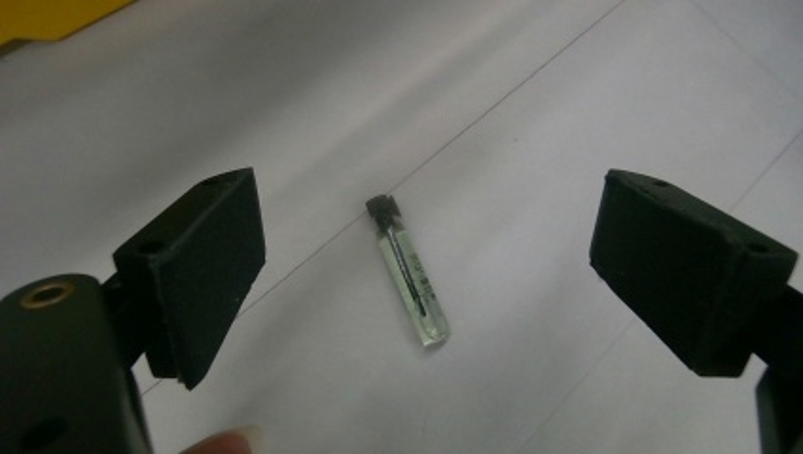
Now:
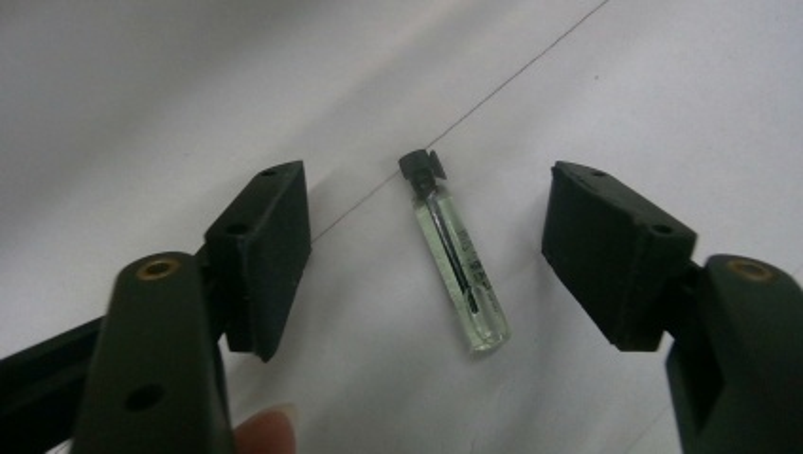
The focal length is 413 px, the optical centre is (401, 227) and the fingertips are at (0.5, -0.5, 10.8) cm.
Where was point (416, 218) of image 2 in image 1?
[379, 246]
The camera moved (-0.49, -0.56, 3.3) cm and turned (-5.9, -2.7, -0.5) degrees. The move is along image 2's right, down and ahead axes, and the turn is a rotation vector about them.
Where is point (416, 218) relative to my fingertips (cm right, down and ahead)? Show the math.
Same point in image 1: (379, 246)
Lens distortion: small
With the camera's turn undone = (379, 246) rotated by (5.9, 2.7, 0.5) degrees = (399, 203)
Disparity in x = 399 − 416 = -17 px
Pixels from centre = 399 − 401 = -2 px
Depth = (focal length × move right − pixels from centre × move ahead) ÷ disparity = (413 × (-0.49) − (-2) × 3.3) ÷ (-17) = (-202.37 − (-6.6)) ÷ (-17) = -195.77 ÷ (-17) = 11.5 cm
Right of the camera = (x − centre x) × depth ÷ focal length = (416 − 401) × 11.5 ÷ 413 = 0.4 cm
Down from the camera = (y − centre y) × depth ÷ focal length = (218 − 227) × 11.5 ÷ 413 = -0.3 cm
From the fingertips = (right, down, depth) − fingertips = (0.4, -0.3, 11.5) − (0.5, -0.5, 10.8) = (-0.1, 0.2, 0.7) cm
Between the fingers? maybe
